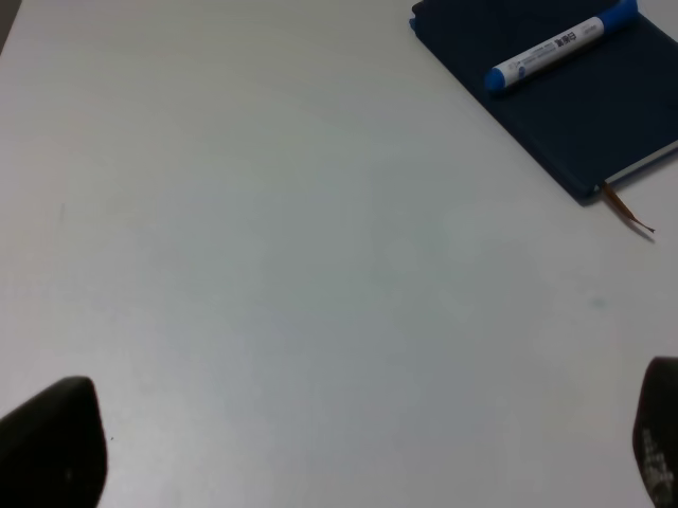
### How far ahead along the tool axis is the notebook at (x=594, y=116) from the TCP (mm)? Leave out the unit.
351

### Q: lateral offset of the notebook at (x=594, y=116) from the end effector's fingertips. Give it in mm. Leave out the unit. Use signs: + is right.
173

